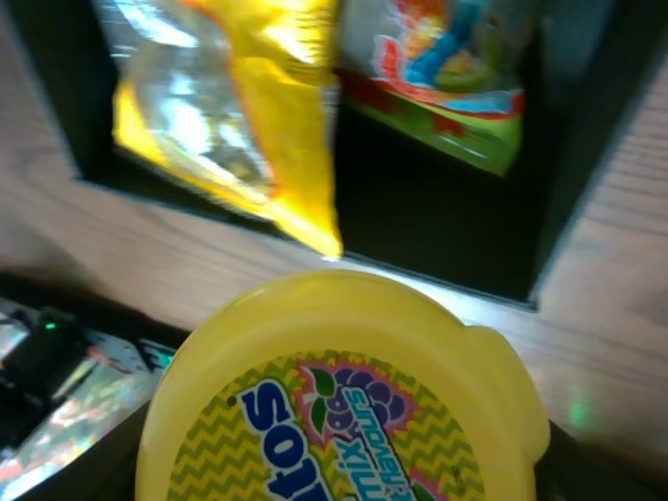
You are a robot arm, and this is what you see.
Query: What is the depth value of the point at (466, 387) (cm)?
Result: About 6.2 cm.
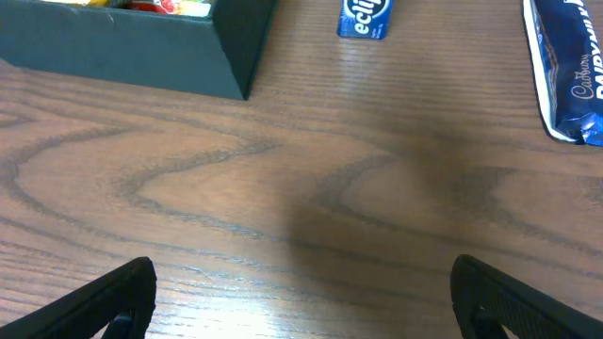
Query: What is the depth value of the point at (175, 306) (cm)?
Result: About 18.4 cm.
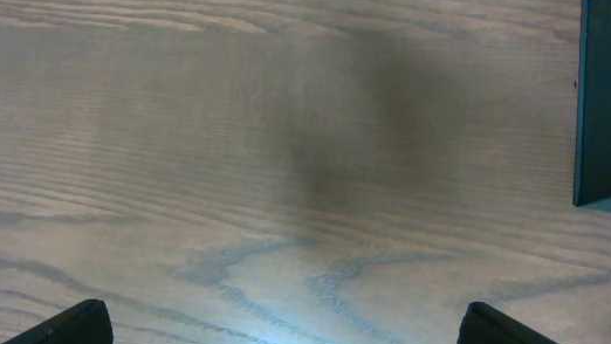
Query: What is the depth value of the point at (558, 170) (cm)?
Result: About 29.6 cm.
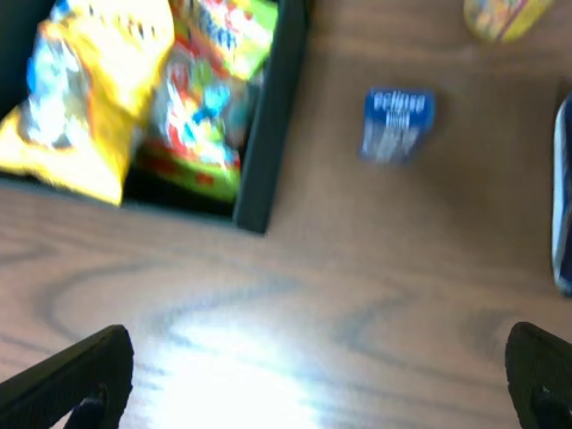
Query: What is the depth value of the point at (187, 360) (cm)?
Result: About 29.2 cm.
